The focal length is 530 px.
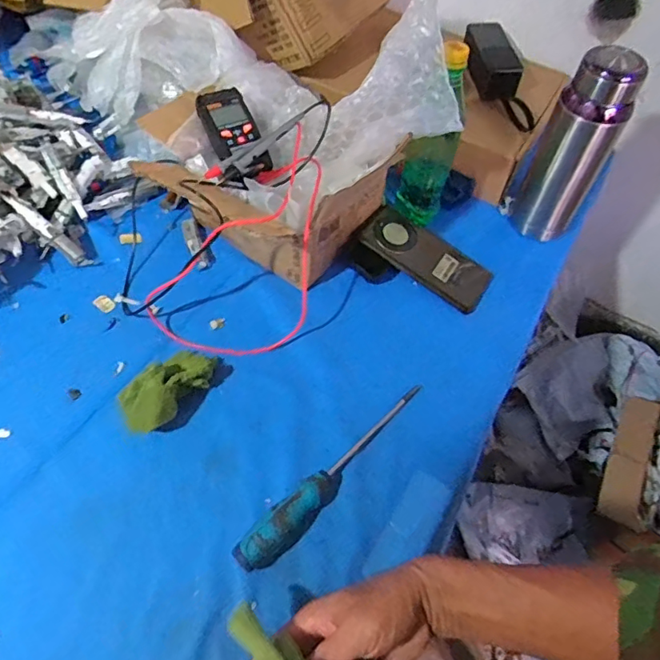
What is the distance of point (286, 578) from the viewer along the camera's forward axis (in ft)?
1.55

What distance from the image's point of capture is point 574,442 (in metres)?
1.09

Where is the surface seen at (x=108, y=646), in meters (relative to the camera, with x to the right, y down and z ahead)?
(-0.178, 0.254, 0.442)

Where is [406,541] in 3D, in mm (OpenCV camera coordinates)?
(71, 194, 499)

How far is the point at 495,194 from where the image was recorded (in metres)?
0.72

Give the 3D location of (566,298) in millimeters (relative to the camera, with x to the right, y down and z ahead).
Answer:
(464, -62, 1044)

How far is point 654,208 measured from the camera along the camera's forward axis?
3.197 ft

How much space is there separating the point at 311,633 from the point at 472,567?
0.438ft

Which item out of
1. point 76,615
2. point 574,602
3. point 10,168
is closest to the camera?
point 574,602

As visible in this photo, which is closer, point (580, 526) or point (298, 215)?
point (298, 215)

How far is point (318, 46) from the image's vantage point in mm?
712

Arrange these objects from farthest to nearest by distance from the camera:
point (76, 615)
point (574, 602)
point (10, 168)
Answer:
point (10, 168) → point (76, 615) → point (574, 602)

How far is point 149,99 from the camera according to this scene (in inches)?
29.60

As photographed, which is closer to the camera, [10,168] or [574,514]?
[10,168]

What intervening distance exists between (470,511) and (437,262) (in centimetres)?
65.8

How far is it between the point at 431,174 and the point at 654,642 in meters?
0.52

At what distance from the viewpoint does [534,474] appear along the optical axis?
1083 mm

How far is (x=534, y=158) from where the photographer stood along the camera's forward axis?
641 millimetres

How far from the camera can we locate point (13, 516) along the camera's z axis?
492 millimetres

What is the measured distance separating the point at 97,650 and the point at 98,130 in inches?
24.29

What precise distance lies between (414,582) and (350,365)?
0.23 m

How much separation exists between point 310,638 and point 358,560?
0.10 m

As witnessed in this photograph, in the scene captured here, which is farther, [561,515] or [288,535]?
[561,515]
